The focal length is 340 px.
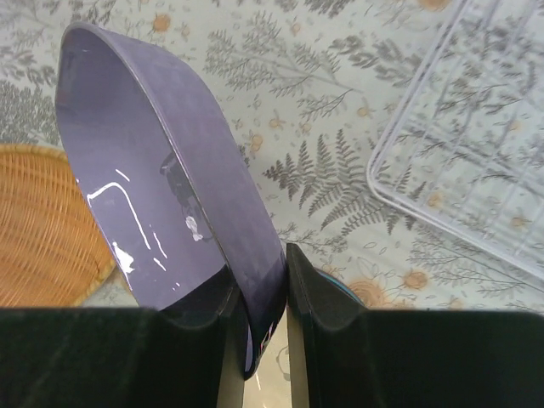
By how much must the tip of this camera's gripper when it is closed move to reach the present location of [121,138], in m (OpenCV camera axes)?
(-0.087, -0.060, 0.047)

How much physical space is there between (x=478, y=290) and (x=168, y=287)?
28.8cm

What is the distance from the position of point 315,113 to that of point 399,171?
100 millimetres

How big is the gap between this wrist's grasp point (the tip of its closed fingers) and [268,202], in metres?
0.201

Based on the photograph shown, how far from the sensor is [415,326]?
0.033 metres

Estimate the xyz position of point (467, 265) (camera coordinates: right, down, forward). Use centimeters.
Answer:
(18.8, 5.6, 31.9)

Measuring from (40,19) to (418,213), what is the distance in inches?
18.47

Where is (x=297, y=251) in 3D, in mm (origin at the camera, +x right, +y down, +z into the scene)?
(10, 17, 132)

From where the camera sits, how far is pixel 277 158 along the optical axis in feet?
1.127

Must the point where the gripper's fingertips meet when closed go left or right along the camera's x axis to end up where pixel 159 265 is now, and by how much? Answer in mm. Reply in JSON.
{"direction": "left", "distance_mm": 70}

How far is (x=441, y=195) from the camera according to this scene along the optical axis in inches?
12.56

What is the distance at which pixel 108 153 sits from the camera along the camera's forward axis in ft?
0.653

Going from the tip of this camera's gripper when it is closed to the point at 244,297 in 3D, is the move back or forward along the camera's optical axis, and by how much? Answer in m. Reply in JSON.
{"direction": "back", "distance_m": 0.055}

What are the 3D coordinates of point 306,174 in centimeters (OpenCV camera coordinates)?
(3.5, -3.3, 34.0)

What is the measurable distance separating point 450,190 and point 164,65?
0.978 ft

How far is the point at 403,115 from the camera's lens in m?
0.320

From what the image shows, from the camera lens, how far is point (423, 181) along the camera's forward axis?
1.052 feet

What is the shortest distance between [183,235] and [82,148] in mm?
76

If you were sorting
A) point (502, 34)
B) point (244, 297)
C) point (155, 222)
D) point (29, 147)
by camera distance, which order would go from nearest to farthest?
point (244, 297) → point (155, 222) → point (502, 34) → point (29, 147)

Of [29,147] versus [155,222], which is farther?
[29,147]

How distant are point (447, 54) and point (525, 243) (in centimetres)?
19.1

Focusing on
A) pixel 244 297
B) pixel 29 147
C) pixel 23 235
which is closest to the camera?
pixel 244 297

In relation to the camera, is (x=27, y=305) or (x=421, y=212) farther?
(x=27, y=305)

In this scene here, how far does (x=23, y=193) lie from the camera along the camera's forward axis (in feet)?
1.264

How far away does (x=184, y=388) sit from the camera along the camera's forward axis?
44 millimetres

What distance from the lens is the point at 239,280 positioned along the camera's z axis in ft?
0.318

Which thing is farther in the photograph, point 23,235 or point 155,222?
point 23,235
